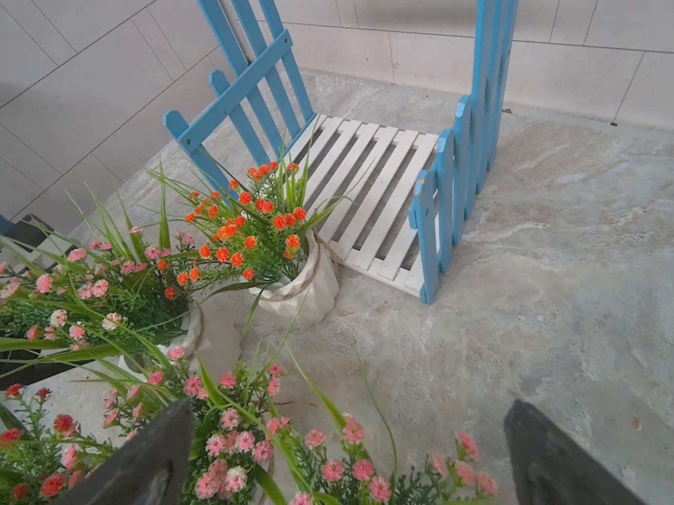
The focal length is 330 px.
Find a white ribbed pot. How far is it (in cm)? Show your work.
Position in the image: (306, 296)
Endpoints: (273, 315), (334, 264)
Span in pixels = sqrt((334 - 273)^2 + (315 - 264)^2) = 80 px
True span: about 7.7 cm
Depth = focal length * true span / span in pixels = 330 * 7.7 / 80 = 31.8 cm
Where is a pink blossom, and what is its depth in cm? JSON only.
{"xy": [361, 467], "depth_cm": 16.0}
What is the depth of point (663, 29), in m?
0.34
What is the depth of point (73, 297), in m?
0.22
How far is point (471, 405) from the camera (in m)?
0.29
